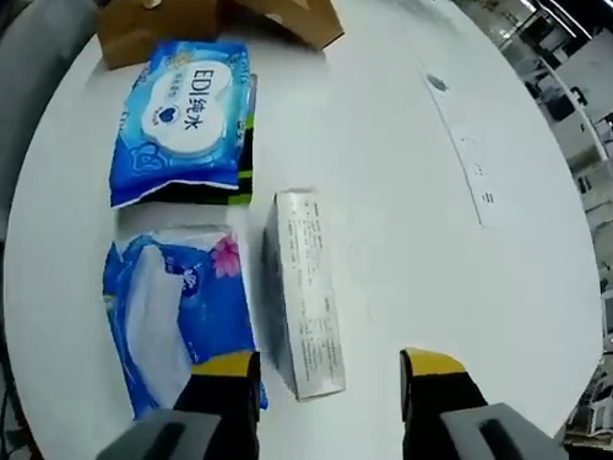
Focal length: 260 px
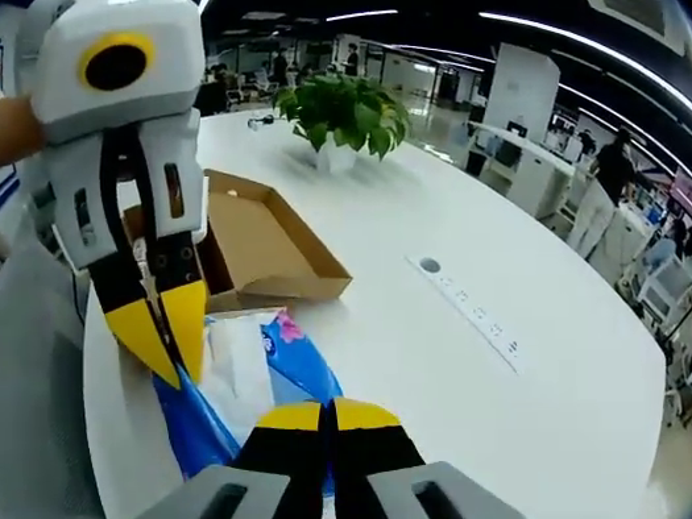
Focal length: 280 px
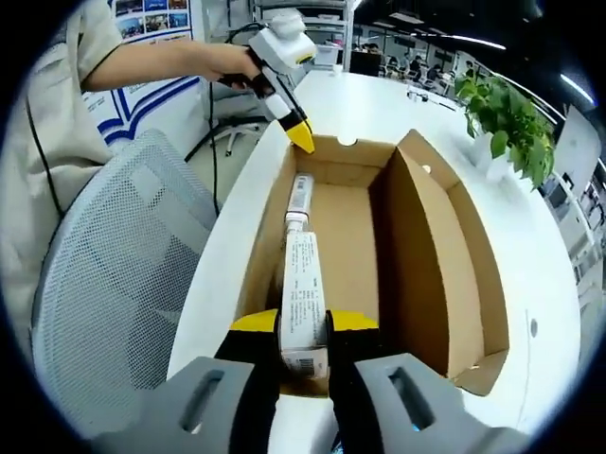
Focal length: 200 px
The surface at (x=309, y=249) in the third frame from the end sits 5.5 in from the camera.
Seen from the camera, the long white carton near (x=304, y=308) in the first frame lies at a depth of 5.1 in.
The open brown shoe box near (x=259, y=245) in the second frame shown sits 15.5 in from the camera.
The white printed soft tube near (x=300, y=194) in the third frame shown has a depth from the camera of 10.5 in.
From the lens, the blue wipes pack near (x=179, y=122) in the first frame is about 6.8 in away.
